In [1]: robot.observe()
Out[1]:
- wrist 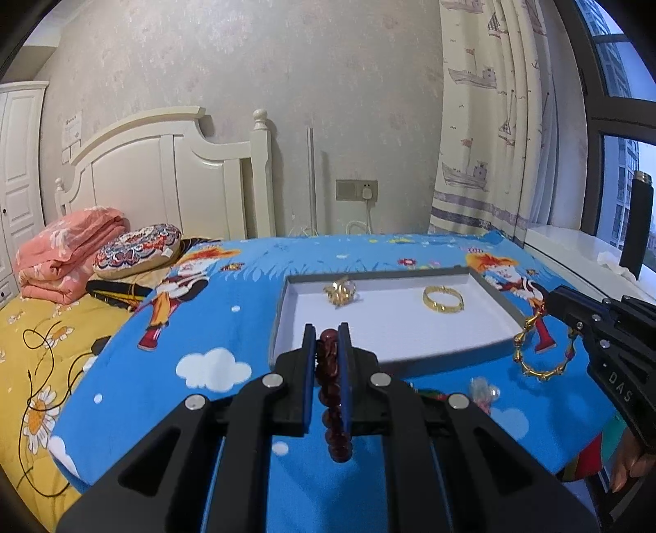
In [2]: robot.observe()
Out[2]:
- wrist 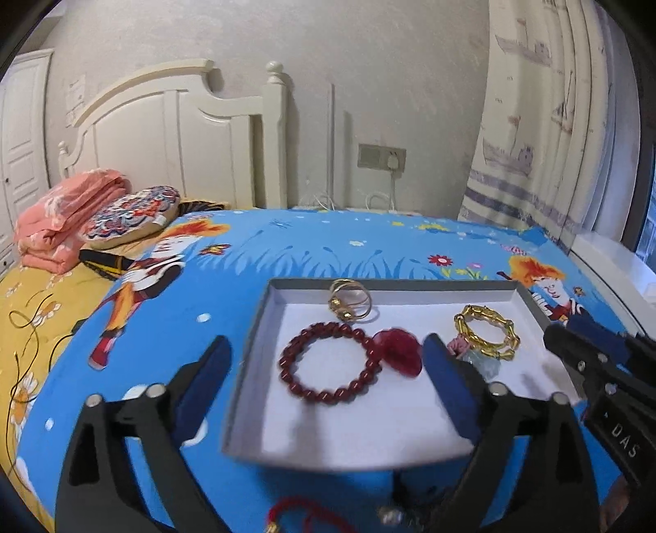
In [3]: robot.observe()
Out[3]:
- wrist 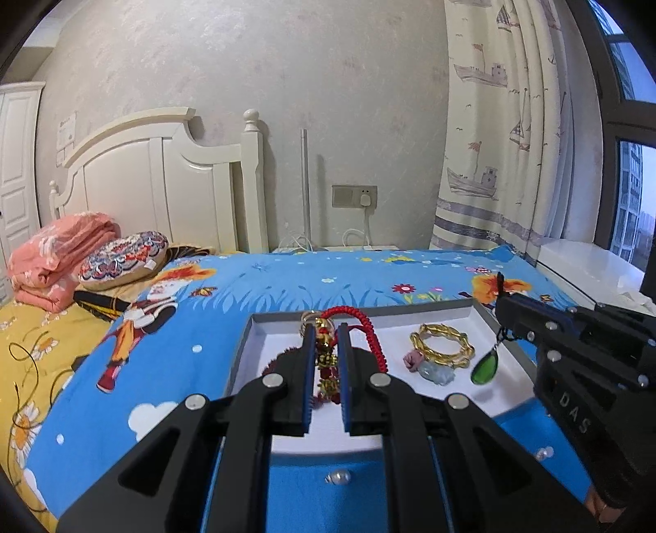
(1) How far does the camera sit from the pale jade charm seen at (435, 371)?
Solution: 21.5 cm.
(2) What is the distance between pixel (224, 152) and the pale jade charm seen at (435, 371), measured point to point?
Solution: 94.7 cm.
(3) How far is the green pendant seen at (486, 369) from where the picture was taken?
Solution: 16.8 cm.
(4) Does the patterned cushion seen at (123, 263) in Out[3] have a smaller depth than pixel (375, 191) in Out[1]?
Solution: Yes.
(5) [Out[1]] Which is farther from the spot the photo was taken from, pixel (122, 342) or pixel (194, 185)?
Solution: Pixel (194, 185).
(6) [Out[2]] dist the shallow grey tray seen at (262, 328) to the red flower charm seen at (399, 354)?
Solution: 11.3 cm.
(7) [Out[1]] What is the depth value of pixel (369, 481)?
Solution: 12.8 cm.
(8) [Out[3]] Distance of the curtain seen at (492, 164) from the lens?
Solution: 58.1 cm.
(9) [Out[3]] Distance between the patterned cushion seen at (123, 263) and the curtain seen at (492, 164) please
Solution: 113.6 cm.
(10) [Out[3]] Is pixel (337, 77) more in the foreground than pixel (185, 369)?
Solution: No.
